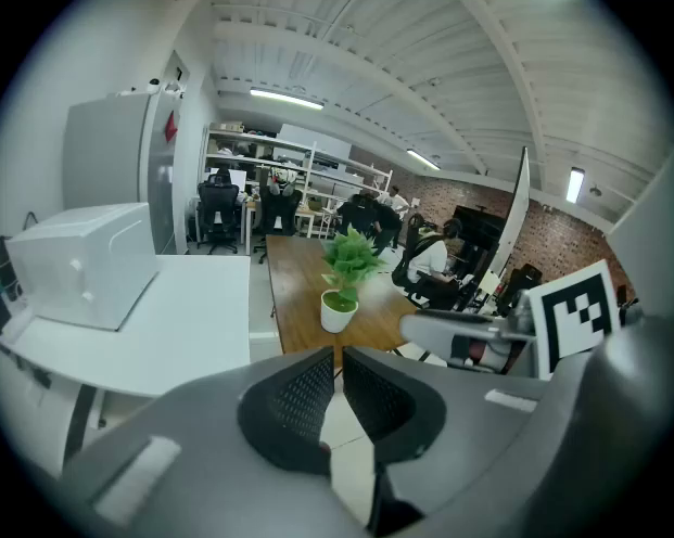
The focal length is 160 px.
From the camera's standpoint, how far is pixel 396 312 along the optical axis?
24.96 inches

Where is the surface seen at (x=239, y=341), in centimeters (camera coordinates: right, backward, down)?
(-23.1, -33.6, 17.1)

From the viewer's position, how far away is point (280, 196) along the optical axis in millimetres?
1774

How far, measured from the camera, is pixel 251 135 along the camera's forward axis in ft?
7.055

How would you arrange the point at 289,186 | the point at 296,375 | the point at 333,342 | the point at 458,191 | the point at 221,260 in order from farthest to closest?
the point at 458,191, the point at 289,186, the point at 221,260, the point at 333,342, the point at 296,375

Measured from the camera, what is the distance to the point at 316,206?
3353 mm

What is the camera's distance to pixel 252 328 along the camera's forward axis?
4.064 ft

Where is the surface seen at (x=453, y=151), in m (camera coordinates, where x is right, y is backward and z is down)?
(2.668, -2.803, -2.726)

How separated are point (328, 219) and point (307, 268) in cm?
261.8

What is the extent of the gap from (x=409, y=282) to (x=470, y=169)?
13.625 feet

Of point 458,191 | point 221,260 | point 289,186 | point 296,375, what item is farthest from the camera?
point 458,191

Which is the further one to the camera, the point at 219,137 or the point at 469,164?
the point at 469,164

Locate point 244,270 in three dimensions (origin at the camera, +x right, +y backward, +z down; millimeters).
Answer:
(-359, -590, 6)

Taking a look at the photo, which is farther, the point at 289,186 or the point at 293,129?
the point at 293,129

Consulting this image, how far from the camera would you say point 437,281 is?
63.73 inches

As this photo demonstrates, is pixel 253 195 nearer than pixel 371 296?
No

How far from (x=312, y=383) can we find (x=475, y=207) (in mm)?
4955

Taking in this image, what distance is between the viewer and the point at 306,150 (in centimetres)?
284.3

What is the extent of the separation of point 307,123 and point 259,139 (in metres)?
1.164

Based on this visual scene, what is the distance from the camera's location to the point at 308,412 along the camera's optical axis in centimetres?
7.4

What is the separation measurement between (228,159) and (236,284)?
3.239 meters

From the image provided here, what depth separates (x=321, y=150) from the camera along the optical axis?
286.6cm

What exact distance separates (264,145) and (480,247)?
5.040 metres
